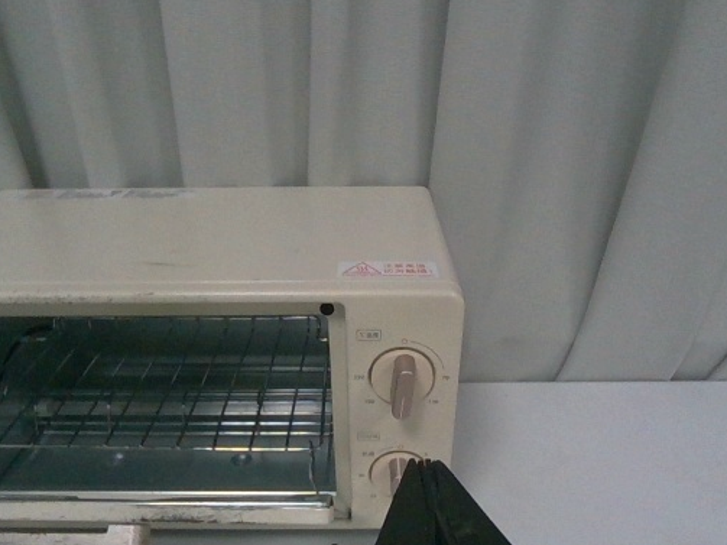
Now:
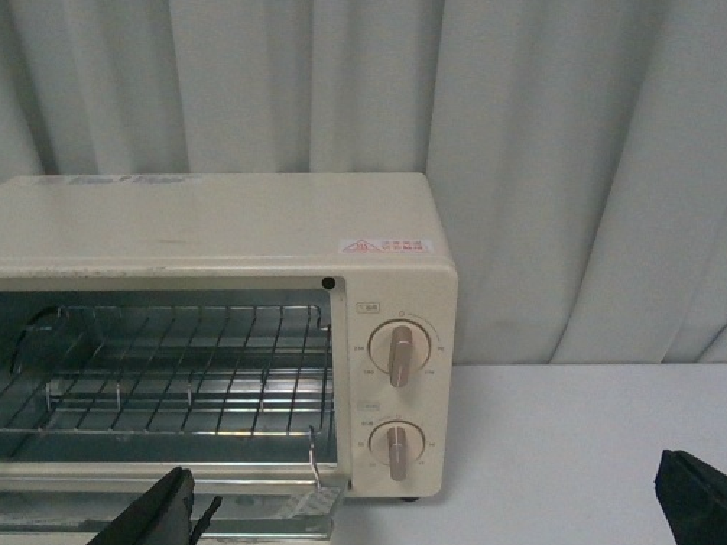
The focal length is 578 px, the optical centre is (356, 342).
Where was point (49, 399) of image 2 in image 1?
[37, 421]
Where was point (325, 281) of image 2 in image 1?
[323, 307]
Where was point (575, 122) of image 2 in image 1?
[585, 134]
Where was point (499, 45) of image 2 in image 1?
[506, 55]
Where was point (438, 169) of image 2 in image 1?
[441, 182]
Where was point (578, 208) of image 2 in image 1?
[587, 223]
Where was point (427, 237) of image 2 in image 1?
[431, 259]
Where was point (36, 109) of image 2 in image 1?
[25, 119]
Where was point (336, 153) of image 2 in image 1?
[335, 166]
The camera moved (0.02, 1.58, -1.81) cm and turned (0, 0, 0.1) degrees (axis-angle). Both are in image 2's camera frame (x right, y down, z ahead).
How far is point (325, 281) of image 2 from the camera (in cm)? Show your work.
Match in image 1: (323, 307)
Lens distortion: small
With the camera's turn undone = (323, 307) rotated by (0, 0, -0.1) degrees = (323, 307)
Disparity in y = 307 - 281 = 26 px
Pixels from centre = 307 - 342 = -35 px
Depth = (focal length × move down - pixels from centre × move ahead) / disparity = (578 × 1.58 - (-35) × (-1.81)) / 26 = (913.24 - 63.35) / 26 = 849.89 / 26 = 32.7 cm
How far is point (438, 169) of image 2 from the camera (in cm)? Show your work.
Match in image 1: (441, 182)
Lens distortion: small
With the camera's turn undone = (441, 182) rotated by (0, 0, -0.1) degrees = (441, 182)
Disparity in y = 182 - 169 = 13 px
Pixels from centre = 182 - 342 = -160 px
Depth = (focal length × move down - pixels from centre × move ahead) / disparity = (578 × 1.58 - (-160) × (-1.81)) / 13 = (913.24 - 289.6) / 13 = 623.64 / 13 = 48.0 cm
